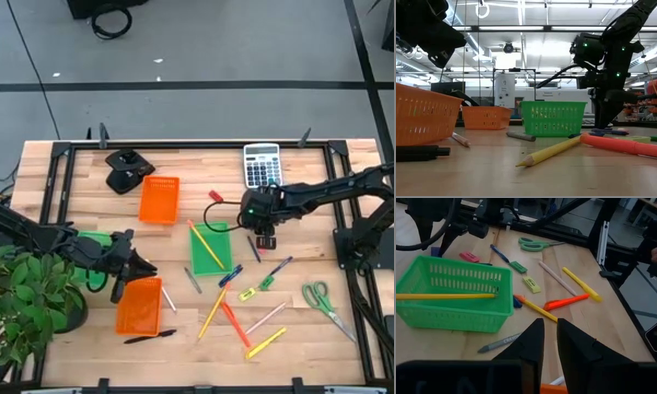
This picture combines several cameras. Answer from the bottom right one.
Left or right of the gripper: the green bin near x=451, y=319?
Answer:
Left for the green bin near x=451, y=319.
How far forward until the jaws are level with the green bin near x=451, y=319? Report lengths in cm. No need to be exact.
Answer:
11 centimetres from the fingertips.
